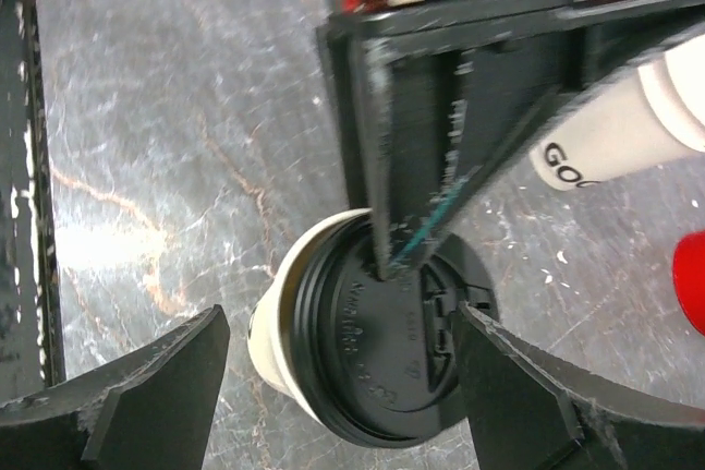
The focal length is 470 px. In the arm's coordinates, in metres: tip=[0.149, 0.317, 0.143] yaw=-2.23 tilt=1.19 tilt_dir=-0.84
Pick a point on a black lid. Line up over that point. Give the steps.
Black lid: at (371, 349)
Where the gripper would land: (330, 319)
Error right in the image ≈ 0.015 m
Error up in the image ≈ -0.009 m
Image right, in the arm's axes = (cos(yaw), sin(yaw)) = (cos(-2.23), sin(-2.23)) = (-0.612, -0.790)
Image up, in the arm's axes = (-sin(yaw), cos(yaw)) = (0.790, -0.612)
Move = error right * image right + error up * image up = 0.015 * (-0.612, -0.790) + (-0.009) * (0.790, -0.612) = (-0.016, -0.006) m
Target = tip + move = (0.149, 0.317) + (-0.016, -0.006) = (0.133, 0.311) m
Distance to move = sqrt((-0.016)^2 + (-0.006)^2) = 0.017 m
Lined up already (within 0.02 m)? 0.017 < 0.02, so yes
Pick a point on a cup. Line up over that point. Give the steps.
Cup: at (675, 111)
Where the gripper would land: (330, 319)
Error right in the image ≈ 0.220 m
Error up in the image ≈ 0.136 m
Image right, in the arm's axes = (cos(yaw), sin(yaw)) = (cos(-2.23), sin(-2.23)) = (-0.612, -0.790)
Image up, in the arm's axes = (-sin(yaw), cos(yaw)) = (0.790, -0.612)
Move = error right * image right + error up * image up = 0.220 * (-0.612, -0.790) + 0.136 * (0.790, -0.612) = (-0.027, -0.257) m
Target = tip + move = (0.149, 0.317) + (-0.027, -0.257) = (0.122, 0.060) m
Distance to move = sqrt((-0.027)^2 + (-0.257)^2) = 0.258 m
Lined up already (within 0.02 m)? 0.258 >= 0.02, so no
